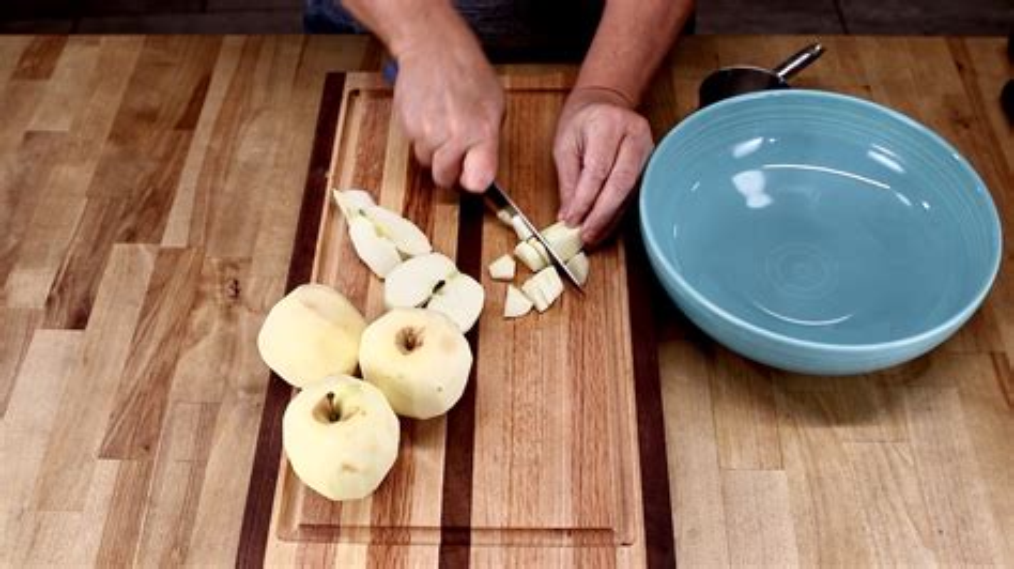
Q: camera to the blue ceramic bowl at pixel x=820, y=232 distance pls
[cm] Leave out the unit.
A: 131
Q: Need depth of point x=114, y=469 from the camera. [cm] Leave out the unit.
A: 122
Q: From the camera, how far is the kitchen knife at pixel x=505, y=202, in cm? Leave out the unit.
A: 132
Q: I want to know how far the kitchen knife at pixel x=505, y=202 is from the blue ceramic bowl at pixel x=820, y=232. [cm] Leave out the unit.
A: 24
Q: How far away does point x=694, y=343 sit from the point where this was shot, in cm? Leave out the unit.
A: 128
